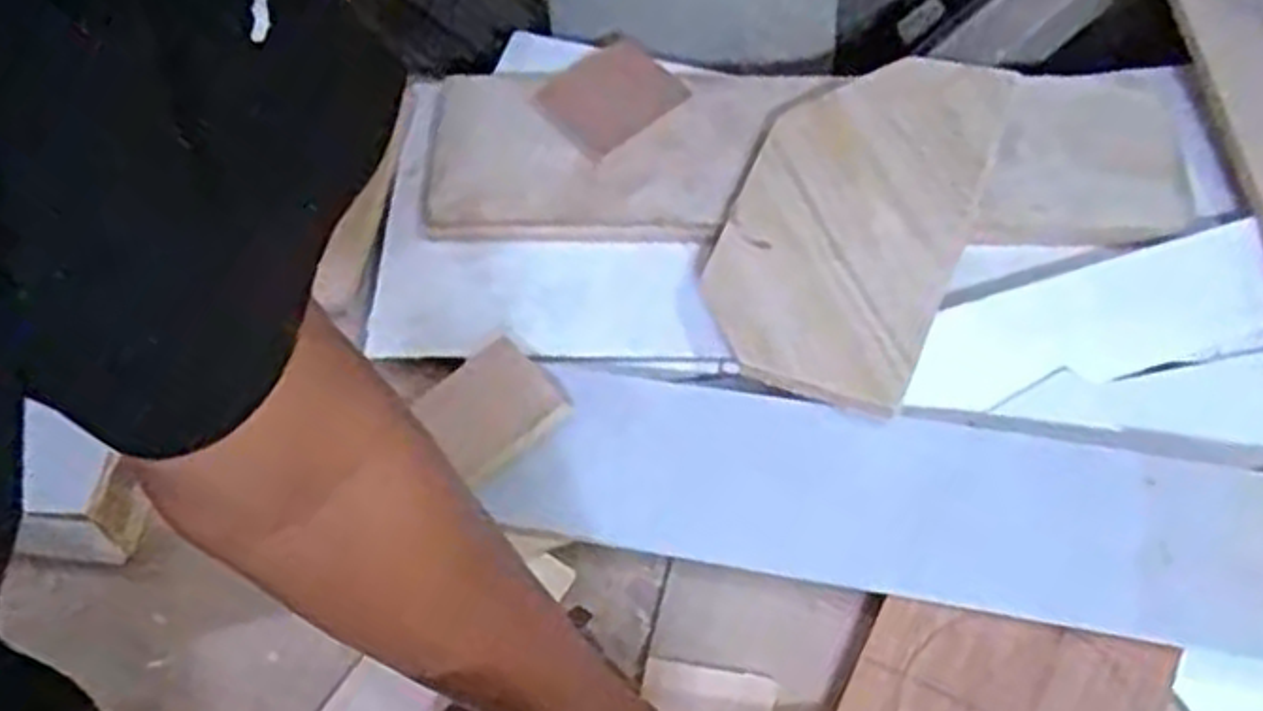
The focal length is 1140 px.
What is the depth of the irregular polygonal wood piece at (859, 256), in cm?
68.1
